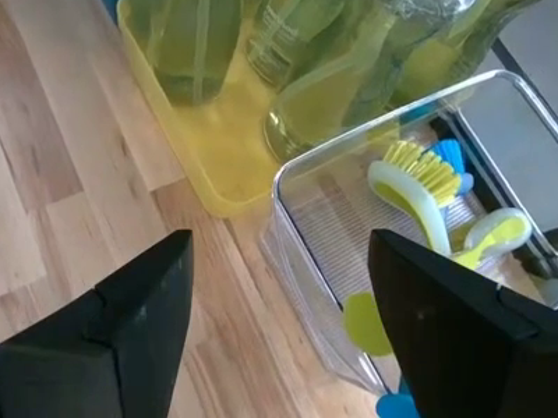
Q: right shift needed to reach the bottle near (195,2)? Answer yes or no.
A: No.
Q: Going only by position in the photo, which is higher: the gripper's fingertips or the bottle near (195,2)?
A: The bottle near (195,2).
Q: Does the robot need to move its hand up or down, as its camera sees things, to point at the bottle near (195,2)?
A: Up.
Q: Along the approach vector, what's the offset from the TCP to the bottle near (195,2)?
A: 23.0 cm.
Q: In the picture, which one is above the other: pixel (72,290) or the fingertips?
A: The fingertips.
